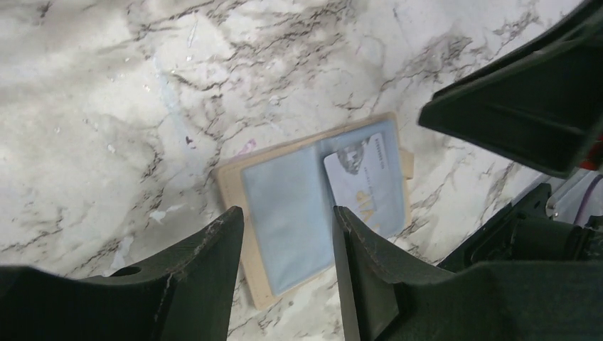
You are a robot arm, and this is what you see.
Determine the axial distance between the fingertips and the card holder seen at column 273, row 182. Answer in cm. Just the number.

5.0

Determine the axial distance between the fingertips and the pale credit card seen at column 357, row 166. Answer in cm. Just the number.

8.3

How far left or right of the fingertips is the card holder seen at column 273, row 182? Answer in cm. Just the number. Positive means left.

1.4

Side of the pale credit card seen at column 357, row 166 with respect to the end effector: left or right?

right

